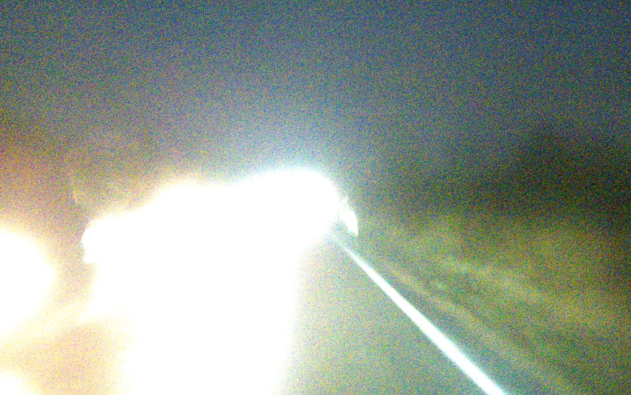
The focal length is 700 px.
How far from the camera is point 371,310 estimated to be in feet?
32.7

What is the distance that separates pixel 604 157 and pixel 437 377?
877cm

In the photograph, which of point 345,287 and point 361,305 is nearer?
point 361,305

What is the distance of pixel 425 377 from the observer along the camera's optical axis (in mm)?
6232

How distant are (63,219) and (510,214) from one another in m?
11.4

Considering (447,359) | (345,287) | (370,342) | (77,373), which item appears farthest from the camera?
(345,287)

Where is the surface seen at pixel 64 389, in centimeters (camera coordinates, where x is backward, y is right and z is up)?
(-575, -205, -150)

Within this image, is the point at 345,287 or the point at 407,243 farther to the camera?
the point at 407,243

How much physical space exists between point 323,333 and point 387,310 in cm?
231

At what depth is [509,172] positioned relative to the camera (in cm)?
1794

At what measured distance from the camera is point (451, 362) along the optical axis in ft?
22.8

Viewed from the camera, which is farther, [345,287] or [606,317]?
[345,287]

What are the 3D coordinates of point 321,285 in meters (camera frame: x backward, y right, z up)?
(-12.97, 0.11, -1.54)

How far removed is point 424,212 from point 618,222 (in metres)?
18.1

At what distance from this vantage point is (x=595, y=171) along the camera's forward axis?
13.1 m

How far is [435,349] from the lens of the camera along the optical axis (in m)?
7.28

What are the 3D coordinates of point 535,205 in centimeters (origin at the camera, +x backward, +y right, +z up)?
(-1609, 506, -18)

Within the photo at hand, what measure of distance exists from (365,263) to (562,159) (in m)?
5.61

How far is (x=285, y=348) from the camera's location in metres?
7.12

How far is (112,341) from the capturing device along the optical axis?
7.54 meters

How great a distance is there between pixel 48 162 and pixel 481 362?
73.5ft

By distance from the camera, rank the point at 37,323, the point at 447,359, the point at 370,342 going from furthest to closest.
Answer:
the point at 37,323
the point at 370,342
the point at 447,359

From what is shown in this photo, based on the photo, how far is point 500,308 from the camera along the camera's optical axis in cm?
1095
